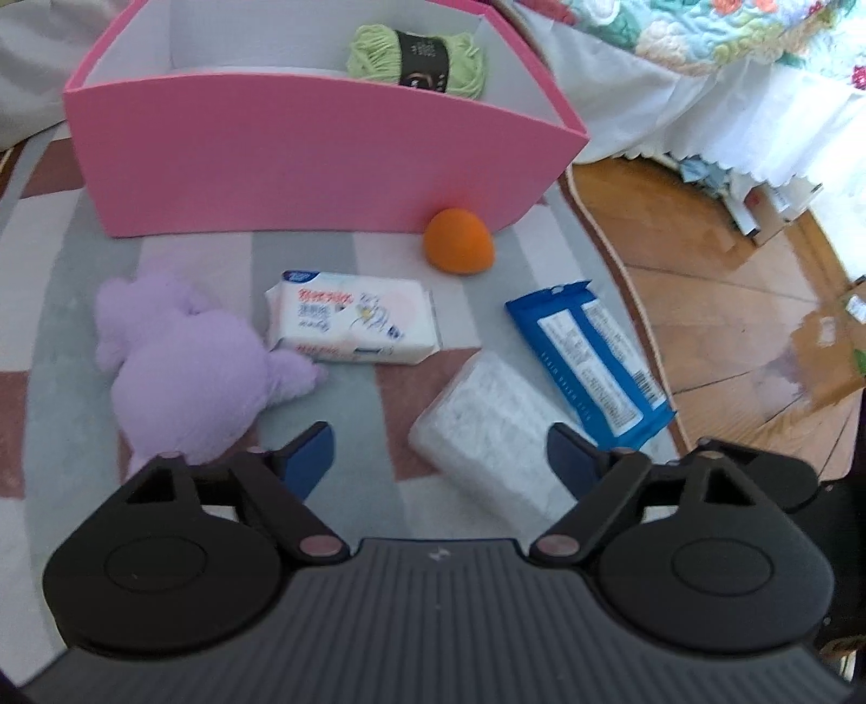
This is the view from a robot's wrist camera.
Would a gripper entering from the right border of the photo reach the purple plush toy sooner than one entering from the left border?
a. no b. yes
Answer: a. no
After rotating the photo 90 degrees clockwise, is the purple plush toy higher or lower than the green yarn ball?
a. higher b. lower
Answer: a. higher
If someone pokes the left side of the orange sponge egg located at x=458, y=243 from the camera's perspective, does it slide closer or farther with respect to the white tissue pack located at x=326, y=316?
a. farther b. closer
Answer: a. farther
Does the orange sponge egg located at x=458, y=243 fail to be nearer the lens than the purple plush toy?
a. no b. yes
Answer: b. yes
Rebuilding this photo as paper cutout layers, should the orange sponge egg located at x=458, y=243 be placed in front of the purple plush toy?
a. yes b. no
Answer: b. no
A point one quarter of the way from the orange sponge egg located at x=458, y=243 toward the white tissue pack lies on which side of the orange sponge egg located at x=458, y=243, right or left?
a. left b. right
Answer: a. left
